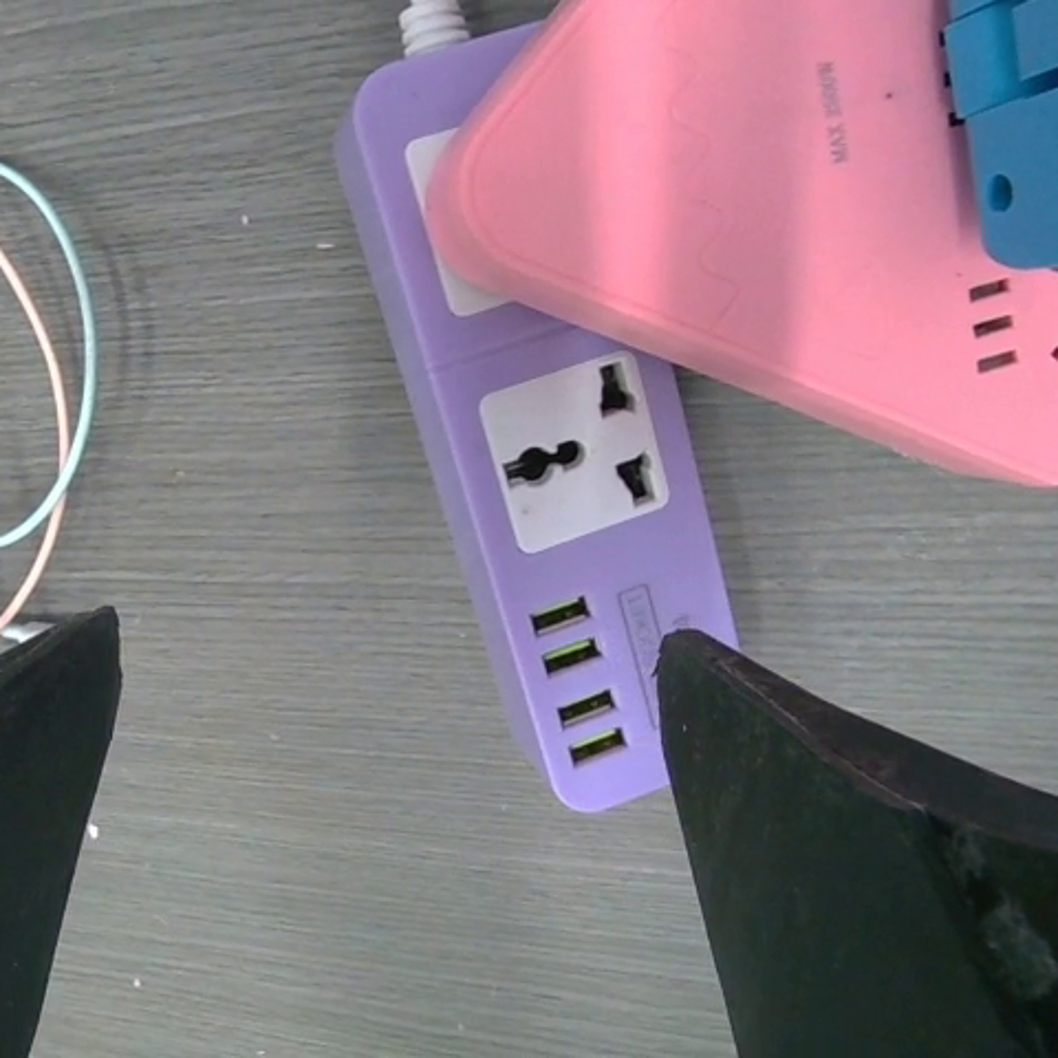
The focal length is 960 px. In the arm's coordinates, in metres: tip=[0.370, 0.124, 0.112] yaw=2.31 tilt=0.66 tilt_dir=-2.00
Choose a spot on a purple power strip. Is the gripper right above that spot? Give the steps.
Purple power strip: pixel (545, 408)
Where the gripper would land: (464, 543)
Offset right in the image: about 0.015 m
Offset up in the image: about 0.028 m
Image right, in the arm's axes = (cos(yaw), sin(yaw)) = (cos(2.31), sin(2.31)) = (-0.674, 0.739)
Image up, in the arm's axes = (-sin(yaw), cos(yaw)) = (-0.739, -0.674)
Move = offset right * image right + offset up * image up = 0.015 * (-0.674, 0.739) + 0.028 * (-0.739, -0.674) = (-0.031, -0.008) m
Target = tip + move = (0.370, 0.124) + (-0.031, -0.008) = (0.339, 0.116) m
Length of the move = sqrt((-0.031)^2 + (-0.008)^2) = 0.032 m
Lined up (within 0.02 m)? 0.032 >= 0.02, so no
